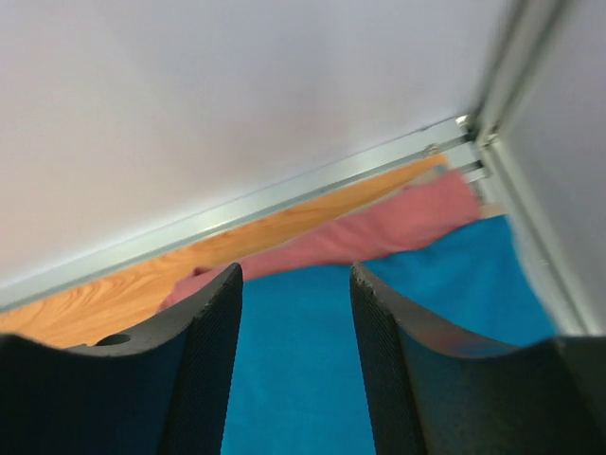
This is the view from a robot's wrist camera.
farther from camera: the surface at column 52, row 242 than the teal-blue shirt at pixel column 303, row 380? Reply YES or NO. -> YES
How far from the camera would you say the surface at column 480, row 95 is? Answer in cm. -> Close to 33.0 cm.
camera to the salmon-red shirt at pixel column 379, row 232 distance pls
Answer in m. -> 0.262 m, roughly.
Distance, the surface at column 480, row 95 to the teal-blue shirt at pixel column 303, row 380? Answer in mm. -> About 288 mm apart.
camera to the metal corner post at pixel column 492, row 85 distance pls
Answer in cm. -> Maybe 30.1 cm.
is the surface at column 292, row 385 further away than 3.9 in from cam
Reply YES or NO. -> YES
